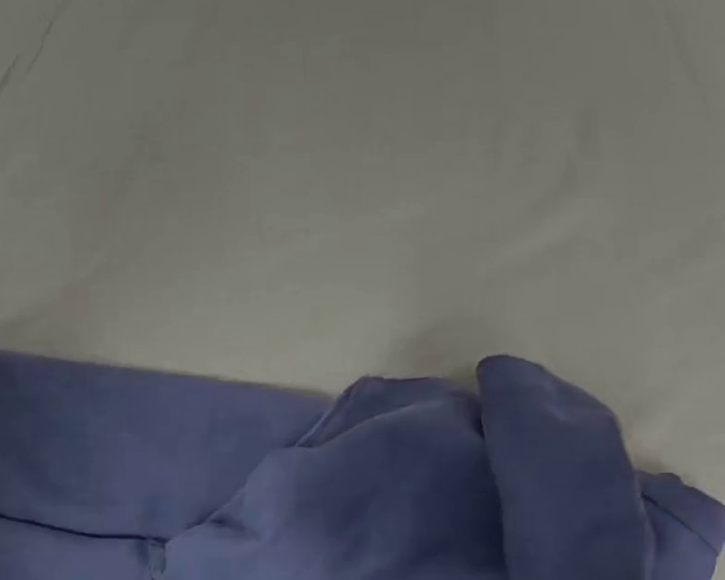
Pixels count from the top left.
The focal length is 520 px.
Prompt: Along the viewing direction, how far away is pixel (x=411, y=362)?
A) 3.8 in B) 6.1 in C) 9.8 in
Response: C

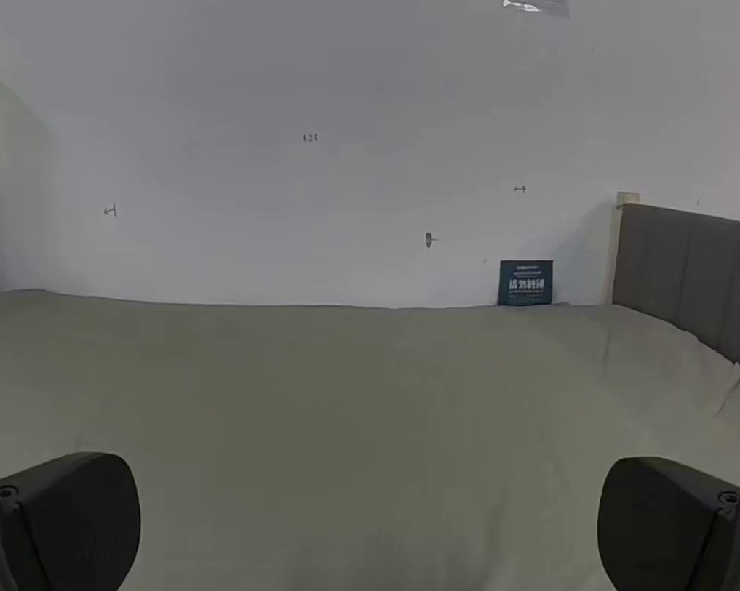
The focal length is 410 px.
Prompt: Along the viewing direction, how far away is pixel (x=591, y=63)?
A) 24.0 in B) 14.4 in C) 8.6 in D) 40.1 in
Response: D

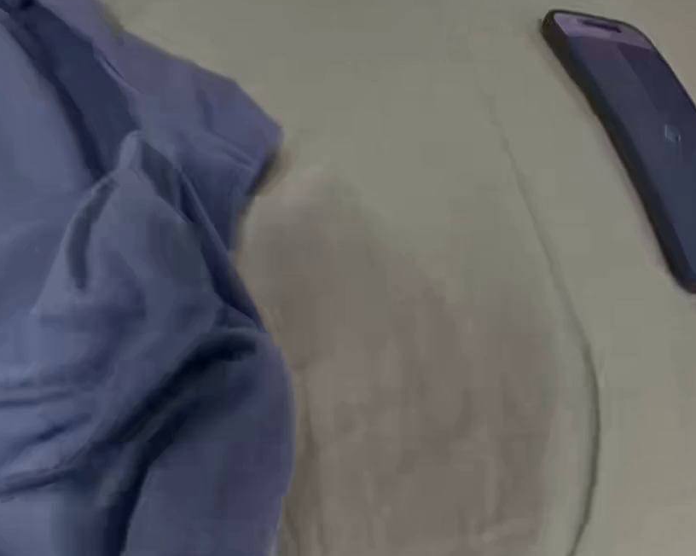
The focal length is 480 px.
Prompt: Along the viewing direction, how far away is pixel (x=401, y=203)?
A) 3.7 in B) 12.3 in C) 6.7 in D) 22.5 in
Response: C

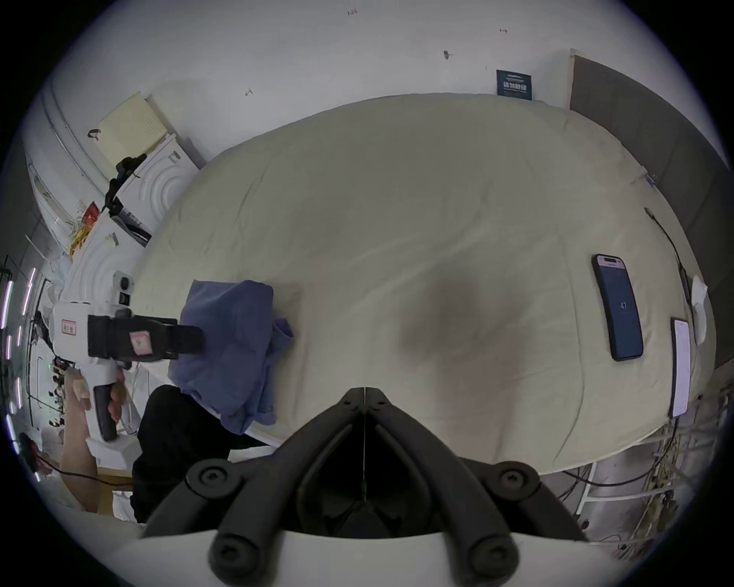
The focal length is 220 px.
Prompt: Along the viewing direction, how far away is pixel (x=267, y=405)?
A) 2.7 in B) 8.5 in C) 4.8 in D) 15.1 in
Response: B

